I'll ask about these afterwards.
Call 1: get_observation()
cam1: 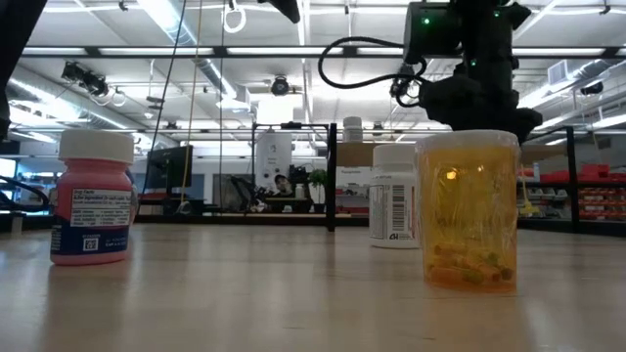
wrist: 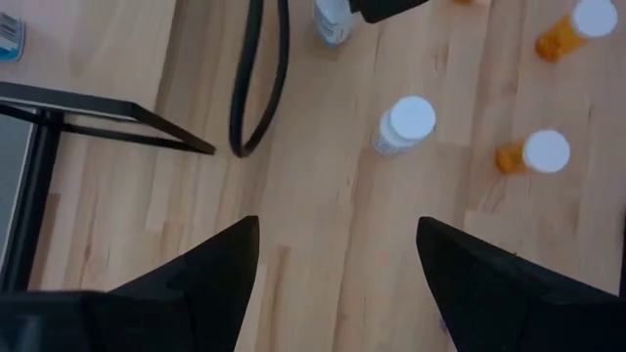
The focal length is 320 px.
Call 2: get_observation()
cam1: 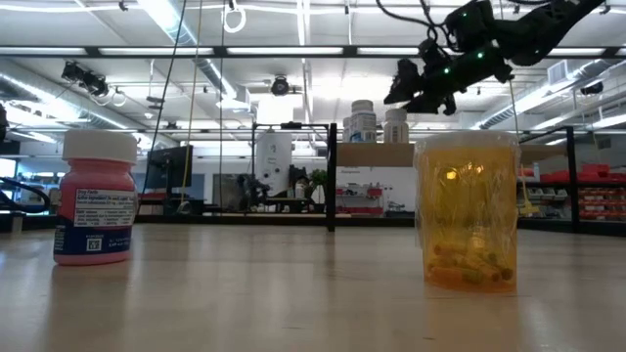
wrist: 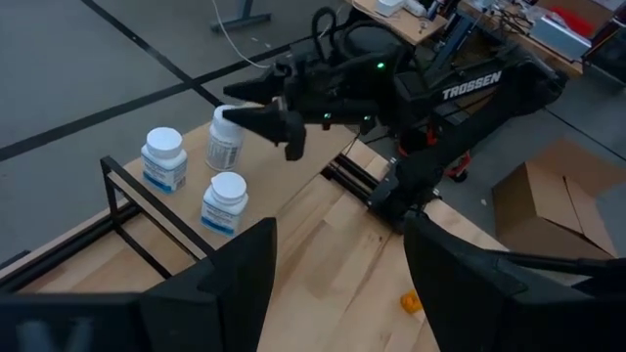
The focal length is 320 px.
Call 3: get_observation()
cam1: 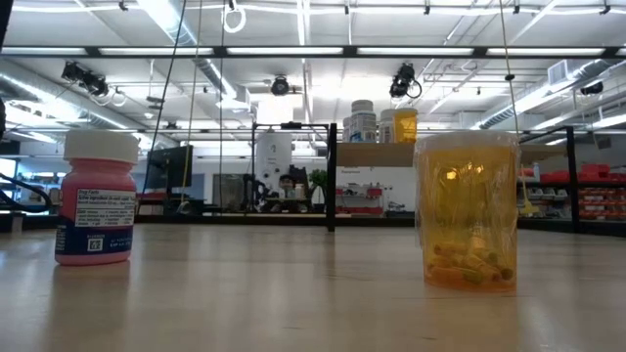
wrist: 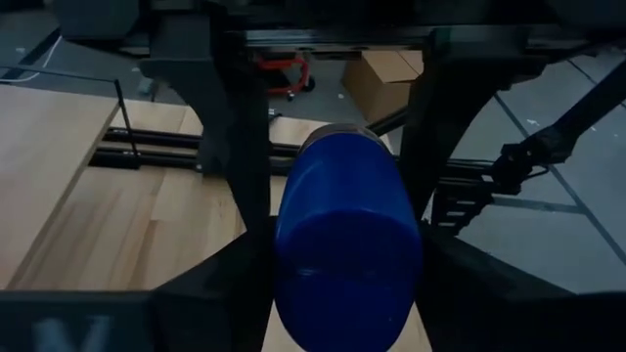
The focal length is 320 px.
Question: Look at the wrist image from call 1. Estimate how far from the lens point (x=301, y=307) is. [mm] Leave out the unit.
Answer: 389

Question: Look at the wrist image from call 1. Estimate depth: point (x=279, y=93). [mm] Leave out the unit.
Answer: 406

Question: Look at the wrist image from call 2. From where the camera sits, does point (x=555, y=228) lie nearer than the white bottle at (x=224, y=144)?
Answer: no

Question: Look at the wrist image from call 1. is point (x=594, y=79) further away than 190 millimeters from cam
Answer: yes

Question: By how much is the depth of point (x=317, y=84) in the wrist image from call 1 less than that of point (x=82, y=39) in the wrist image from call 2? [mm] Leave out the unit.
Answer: 1637

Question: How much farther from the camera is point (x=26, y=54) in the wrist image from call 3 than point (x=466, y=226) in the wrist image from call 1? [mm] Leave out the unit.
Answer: 1711

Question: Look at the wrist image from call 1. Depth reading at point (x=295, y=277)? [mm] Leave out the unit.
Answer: 391

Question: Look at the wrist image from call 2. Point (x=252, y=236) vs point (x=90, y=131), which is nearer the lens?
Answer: point (x=252, y=236)

